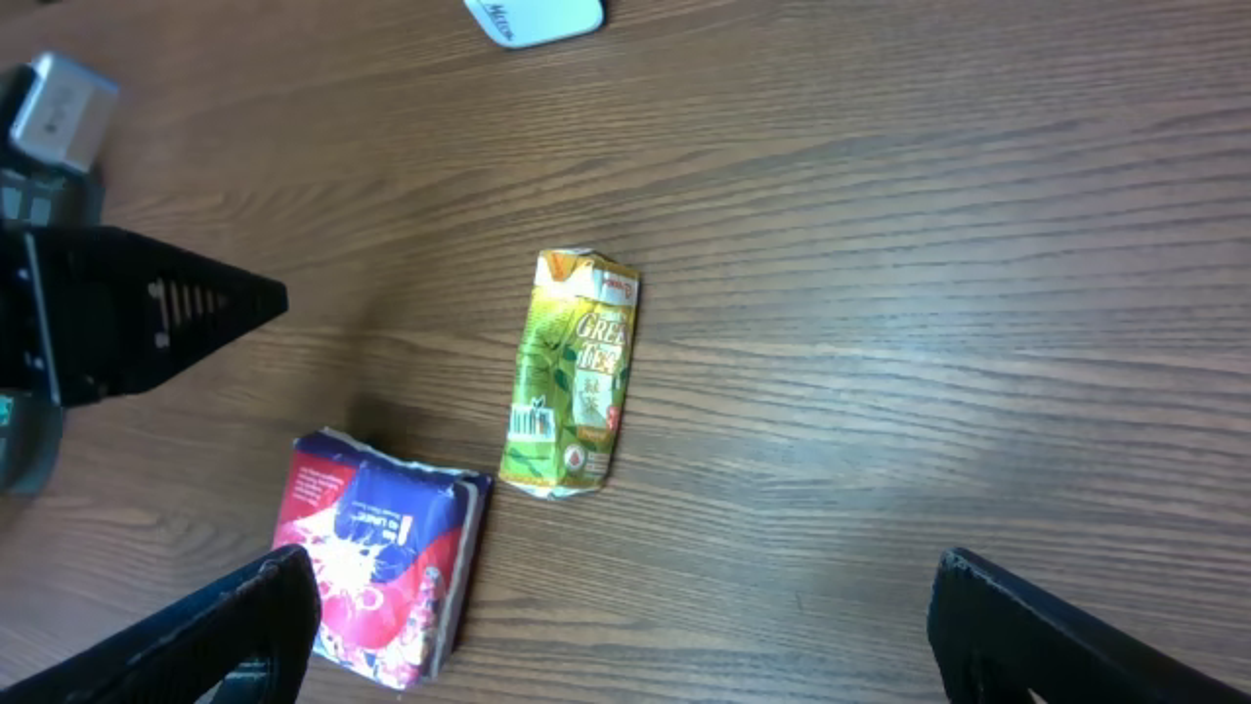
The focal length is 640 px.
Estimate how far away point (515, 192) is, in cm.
44.3
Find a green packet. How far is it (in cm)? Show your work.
Location: (571, 382)
Endpoints: (553, 497), (590, 253)
Size in the image = sqrt((590 - 553)^2 + (497 - 253)^2) = 247 px
Real size: about 13.3 cm
Distance from the camera = focal length * real size / size in the image = 640 * 13.3 / 247 = 34.5 cm
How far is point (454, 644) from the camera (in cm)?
40.7
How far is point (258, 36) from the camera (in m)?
0.581
